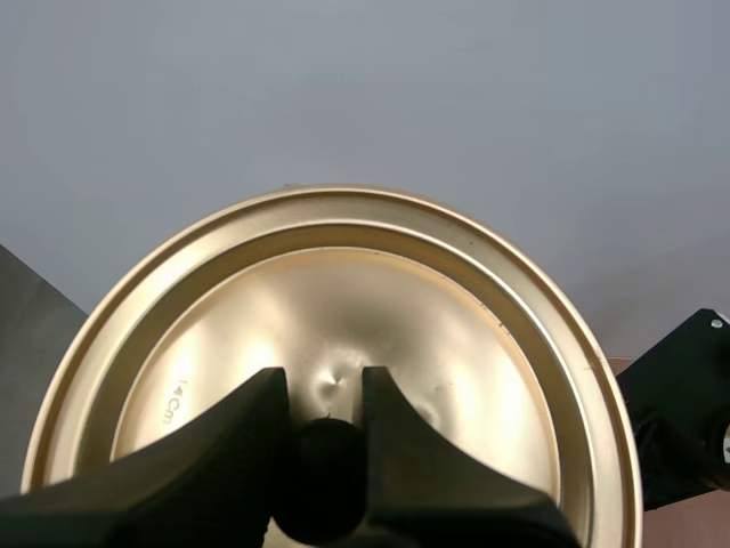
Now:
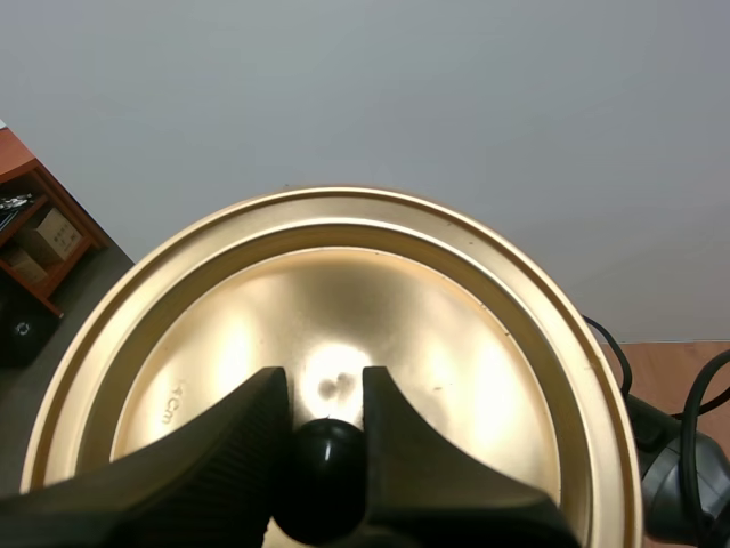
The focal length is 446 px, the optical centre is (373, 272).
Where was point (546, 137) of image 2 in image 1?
[537, 148]
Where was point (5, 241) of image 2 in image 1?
out of view
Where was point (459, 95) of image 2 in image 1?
[438, 86]
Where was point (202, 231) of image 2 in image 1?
moved
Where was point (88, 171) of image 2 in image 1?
out of view
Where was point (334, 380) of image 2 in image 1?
moved
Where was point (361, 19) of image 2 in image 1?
out of view
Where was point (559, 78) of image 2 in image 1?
[565, 79]
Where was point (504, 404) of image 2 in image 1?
moved
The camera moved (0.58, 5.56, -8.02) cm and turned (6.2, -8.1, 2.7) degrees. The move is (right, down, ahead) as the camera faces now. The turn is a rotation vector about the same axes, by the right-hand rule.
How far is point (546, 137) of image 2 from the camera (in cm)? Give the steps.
In image 1: (537, 148)
Lens distortion: small
Without the rotation = (537, 148) rotated by (-6.2, 8.1, -2.7) degrees = (602, 183)
Parallax in x = 602 − 546 = 56 px
Pixels from centre = 602 − 373 = 229 px
Depth = (focal length × move right − pixels from centre × move ahead) ÷ parallax = (446 × 0.58 − 229 × (-8.02)) ÷ 56 = (258.68 − (-1836.58)) ÷ 56 = 2095.26 ÷ 56 = 37.4 cm
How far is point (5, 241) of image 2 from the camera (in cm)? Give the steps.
In image 1: out of view, so can't triangulate
Depth ≈ 197.6 cm
